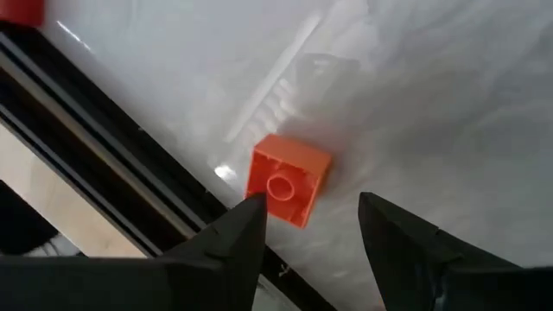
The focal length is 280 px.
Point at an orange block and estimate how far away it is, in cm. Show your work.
Pixel: (289, 168)
Opposite edges: (251, 165), (319, 192)
Span in the image = sqrt((319 - 251)^2 + (192 - 165)^2) = 73 px
True span: about 3.5 cm
Distance = focal length * true span / span in the image = 280 * 3.5 / 73 = 13.4 cm
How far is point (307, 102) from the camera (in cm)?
13.2
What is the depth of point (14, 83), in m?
0.184
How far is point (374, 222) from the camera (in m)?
0.088
